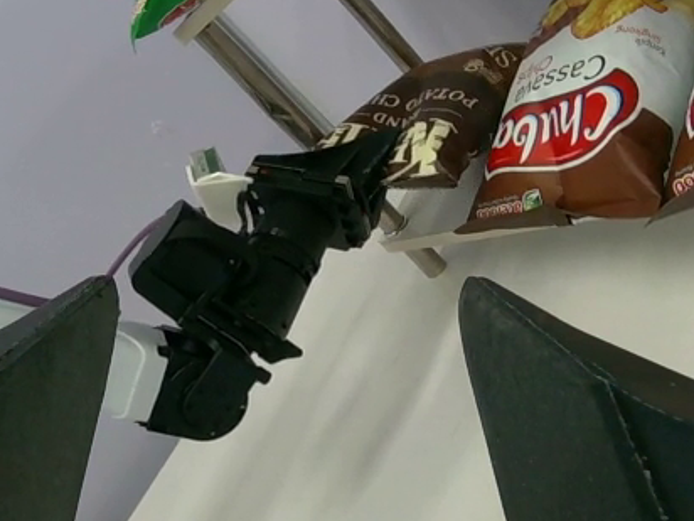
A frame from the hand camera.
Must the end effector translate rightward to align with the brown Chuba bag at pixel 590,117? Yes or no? yes
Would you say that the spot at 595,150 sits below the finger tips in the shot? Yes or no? no
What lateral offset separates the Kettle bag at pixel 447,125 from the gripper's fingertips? right 121 mm
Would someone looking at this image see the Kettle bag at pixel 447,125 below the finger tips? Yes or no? no
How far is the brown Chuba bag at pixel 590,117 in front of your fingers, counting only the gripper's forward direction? 231 mm
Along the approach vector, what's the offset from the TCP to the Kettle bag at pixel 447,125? 294 mm
